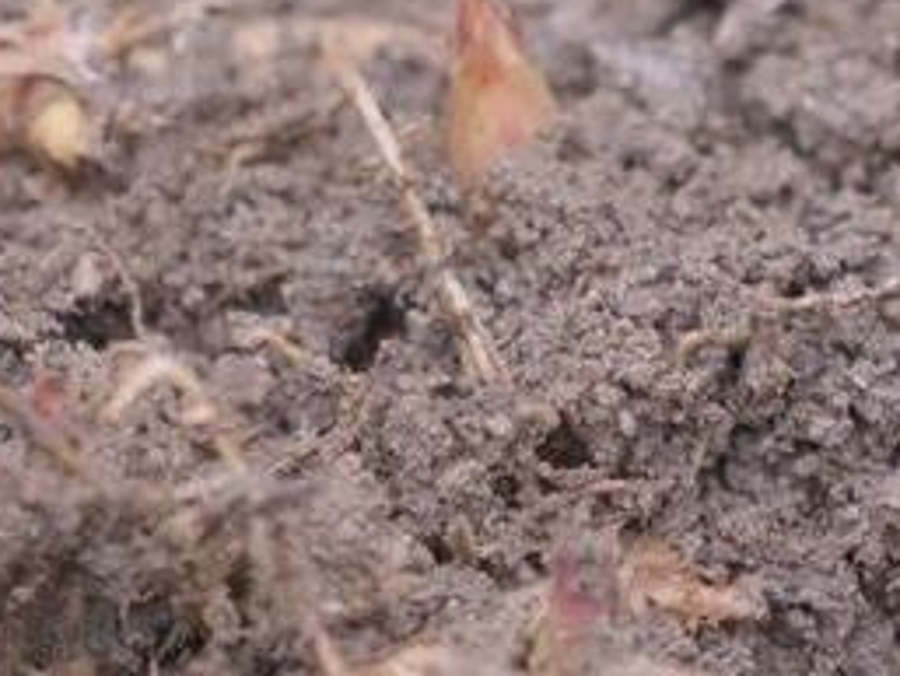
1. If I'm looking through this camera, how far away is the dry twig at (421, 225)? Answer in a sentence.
The dry twig at (421, 225) has a depth from the camera of 405 mm.
